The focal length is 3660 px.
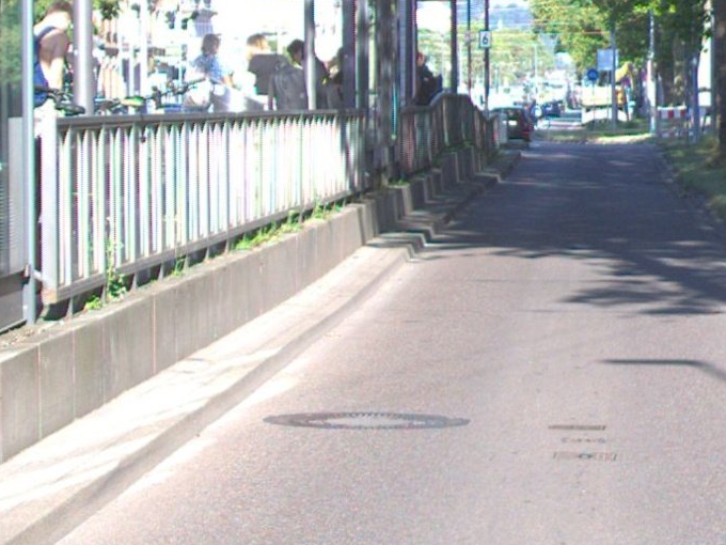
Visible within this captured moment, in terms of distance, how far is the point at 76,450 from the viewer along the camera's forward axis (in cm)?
1521

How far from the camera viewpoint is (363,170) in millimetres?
34343

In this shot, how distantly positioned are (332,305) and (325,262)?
182 centimetres

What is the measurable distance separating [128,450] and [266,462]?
1044mm

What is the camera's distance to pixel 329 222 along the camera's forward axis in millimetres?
29433

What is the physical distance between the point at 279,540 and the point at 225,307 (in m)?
8.31

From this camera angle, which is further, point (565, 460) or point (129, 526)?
point (565, 460)

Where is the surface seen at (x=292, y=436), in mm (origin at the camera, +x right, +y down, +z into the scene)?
(-334, 769, 17441)

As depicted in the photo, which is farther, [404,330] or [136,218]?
[404,330]

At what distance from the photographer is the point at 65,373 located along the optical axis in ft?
50.7

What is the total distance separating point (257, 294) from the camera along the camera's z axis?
76.6ft

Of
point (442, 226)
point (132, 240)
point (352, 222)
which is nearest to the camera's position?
point (132, 240)

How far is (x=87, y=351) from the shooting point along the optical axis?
1624 cm

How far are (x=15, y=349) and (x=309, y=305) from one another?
36.4 ft

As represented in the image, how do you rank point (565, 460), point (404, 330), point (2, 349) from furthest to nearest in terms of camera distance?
point (404, 330), point (565, 460), point (2, 349)

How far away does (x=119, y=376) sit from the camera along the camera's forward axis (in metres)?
17.3

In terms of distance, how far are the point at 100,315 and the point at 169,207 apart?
2.58 metres

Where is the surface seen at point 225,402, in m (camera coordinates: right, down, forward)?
(-0.67, 0.63, 17.93)

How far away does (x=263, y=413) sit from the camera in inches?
742

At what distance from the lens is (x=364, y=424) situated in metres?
18.3

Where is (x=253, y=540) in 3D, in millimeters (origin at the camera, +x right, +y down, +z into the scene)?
(-393, 959, 13335)

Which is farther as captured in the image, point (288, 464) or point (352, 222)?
point (352, 222)

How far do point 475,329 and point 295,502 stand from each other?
1149 centimetres
